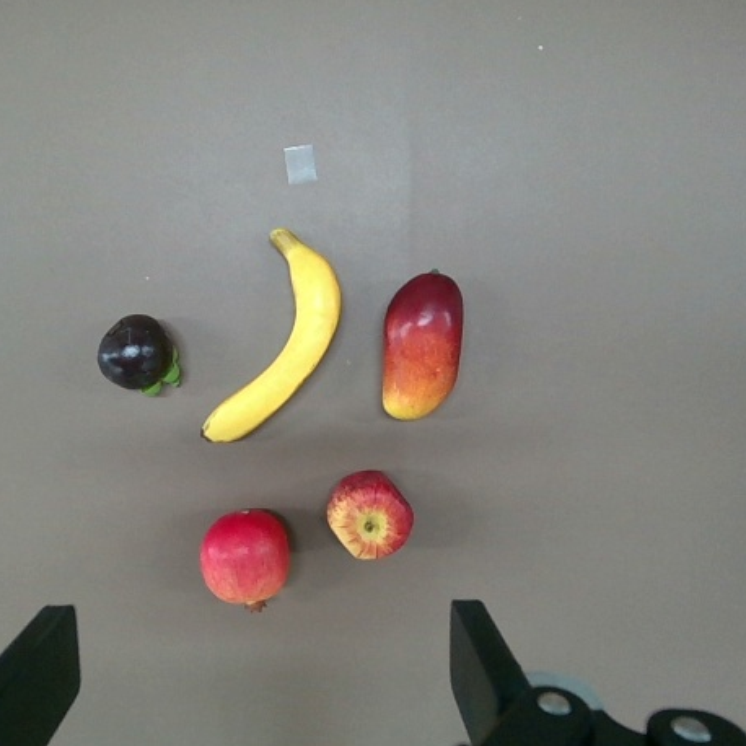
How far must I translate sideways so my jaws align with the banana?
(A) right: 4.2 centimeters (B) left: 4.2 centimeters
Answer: B
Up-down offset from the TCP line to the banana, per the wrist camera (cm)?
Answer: up: 0.3 centimeters
